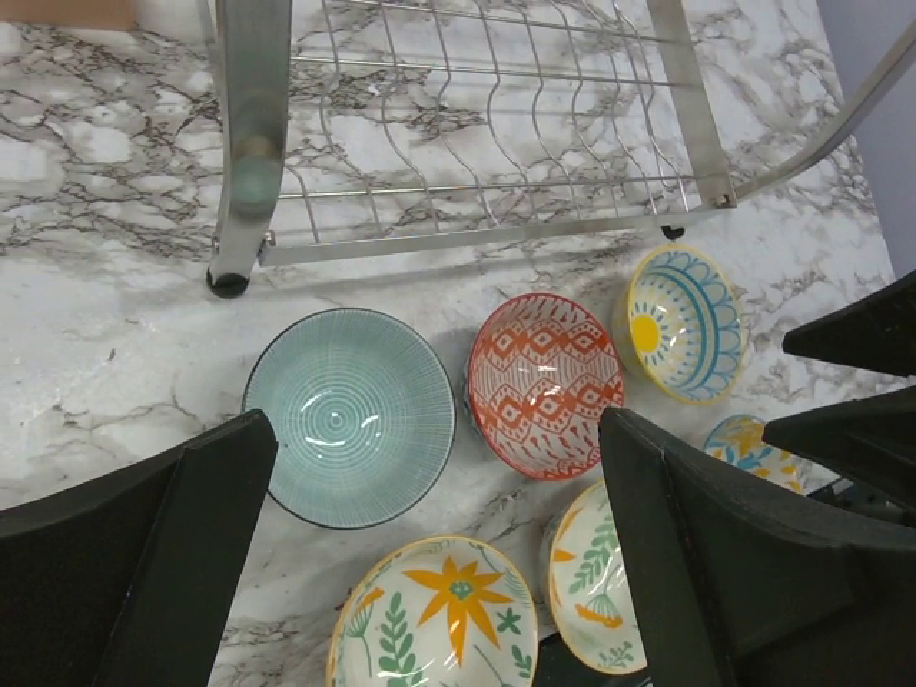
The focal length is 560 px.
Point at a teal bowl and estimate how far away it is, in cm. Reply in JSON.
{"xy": [351, 387], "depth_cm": 33.4}
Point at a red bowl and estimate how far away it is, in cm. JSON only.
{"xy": [546, 375], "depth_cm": 40.2}
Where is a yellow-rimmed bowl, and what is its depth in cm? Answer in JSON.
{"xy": [676, 325], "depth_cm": 47.3}
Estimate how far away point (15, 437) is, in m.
0.27
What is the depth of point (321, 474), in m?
0.31
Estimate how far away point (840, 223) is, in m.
0.65
